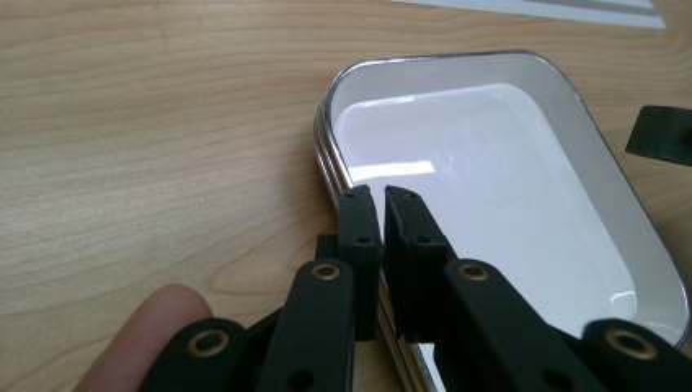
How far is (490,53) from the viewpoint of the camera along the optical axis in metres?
0.175

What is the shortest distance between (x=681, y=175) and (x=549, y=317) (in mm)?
207

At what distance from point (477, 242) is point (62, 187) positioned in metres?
0.160

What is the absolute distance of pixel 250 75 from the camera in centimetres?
15.1

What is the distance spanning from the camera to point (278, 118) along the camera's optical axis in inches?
5.87

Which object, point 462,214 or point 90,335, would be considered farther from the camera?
point 462,214

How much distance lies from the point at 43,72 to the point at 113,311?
0.084m

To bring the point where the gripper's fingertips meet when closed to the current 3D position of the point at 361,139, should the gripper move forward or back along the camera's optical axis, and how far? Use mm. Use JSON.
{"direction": "forward", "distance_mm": 46}

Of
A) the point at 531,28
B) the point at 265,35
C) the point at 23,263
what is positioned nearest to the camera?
the point at 23,263

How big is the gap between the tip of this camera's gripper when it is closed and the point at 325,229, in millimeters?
33

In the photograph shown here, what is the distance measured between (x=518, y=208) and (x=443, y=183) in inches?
1.74

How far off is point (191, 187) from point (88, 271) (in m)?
0.040

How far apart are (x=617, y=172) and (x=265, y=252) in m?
0.182

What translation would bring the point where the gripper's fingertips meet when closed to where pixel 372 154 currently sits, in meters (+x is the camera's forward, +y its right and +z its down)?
(0.045, 0.002, -0.026)

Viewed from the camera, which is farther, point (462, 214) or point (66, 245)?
point (462, 214)

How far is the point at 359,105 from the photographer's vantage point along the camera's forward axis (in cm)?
16.5

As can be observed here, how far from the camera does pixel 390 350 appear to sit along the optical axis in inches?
4.41

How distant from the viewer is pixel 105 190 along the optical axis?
11.5 centimetres

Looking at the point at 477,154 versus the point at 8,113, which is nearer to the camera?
the point at 8,113

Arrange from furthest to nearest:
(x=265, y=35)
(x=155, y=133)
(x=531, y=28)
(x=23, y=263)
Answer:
(x=531, y=28) > (x=265, y=35) > (x=155, y=133) > (x=23, y=263)

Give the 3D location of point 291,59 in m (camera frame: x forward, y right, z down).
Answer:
(0.162, -0.025, -0.063)

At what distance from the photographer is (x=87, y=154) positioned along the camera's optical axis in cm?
11.6

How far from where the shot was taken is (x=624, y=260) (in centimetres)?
18.7

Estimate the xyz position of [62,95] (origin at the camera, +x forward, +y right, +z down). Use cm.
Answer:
(11.9, -9.6, -3.4)

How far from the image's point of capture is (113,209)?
0.373ft

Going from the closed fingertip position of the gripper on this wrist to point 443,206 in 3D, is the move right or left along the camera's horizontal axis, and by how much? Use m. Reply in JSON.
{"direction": "right", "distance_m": 0.035}

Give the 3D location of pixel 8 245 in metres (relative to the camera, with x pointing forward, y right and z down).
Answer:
(0.101, -0.096, 0.014)
